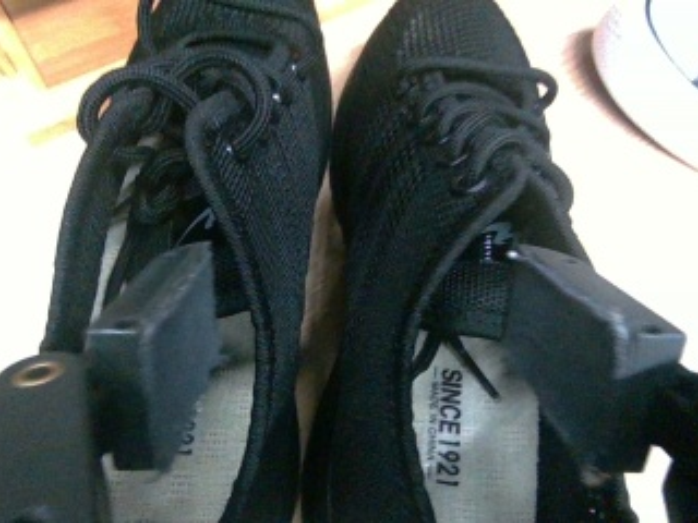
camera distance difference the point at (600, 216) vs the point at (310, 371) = 0.049 m
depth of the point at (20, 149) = 0.223 m
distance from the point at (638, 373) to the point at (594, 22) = 0.309 m
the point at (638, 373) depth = 0.071 m
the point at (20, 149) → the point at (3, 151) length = 0.008 m
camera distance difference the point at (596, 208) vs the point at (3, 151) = 0.034 m
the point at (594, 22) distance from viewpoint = 0.306 m
